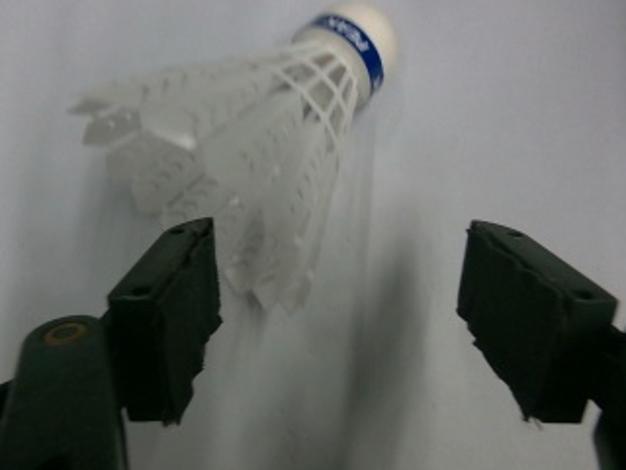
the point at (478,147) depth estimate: 13 cm.
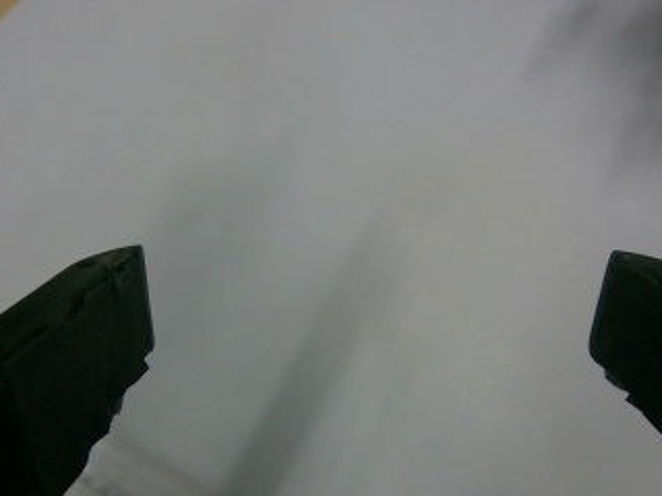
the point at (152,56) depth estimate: 28 cm.
